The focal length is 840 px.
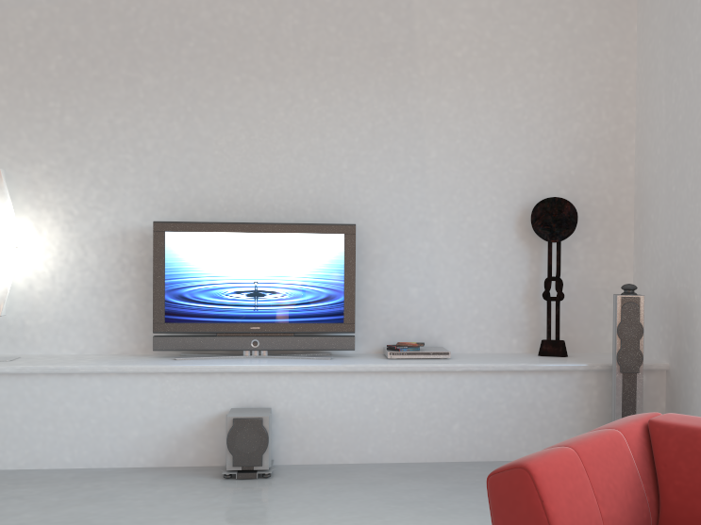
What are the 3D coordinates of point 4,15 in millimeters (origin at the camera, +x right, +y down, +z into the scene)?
(-2348, -1679, 5890)

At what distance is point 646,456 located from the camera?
2946 millimetres

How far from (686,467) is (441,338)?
3.25 m

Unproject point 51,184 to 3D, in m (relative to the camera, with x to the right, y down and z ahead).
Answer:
(-2.05, -0.54, 5.90)

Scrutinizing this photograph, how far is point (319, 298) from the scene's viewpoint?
575 centimetres

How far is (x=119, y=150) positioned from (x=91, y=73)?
1.81 feet

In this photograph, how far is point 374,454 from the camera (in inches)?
213

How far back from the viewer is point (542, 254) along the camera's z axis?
607 centimetres

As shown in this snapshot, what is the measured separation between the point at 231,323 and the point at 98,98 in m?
1.82

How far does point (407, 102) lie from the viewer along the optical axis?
19.7ft

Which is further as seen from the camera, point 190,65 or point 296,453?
point 190,65

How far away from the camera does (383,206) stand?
601cm

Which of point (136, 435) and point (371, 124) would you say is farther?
point (371, 124)

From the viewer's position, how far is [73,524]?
4.18 metres

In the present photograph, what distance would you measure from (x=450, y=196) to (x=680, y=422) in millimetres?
3295

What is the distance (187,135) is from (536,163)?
98.5 inches

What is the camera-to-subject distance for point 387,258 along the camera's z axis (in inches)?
237

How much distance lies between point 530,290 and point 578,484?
3.52 meters

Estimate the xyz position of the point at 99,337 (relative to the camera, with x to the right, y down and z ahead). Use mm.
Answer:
(-1736, 525, 5916)

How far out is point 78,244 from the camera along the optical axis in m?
5.91
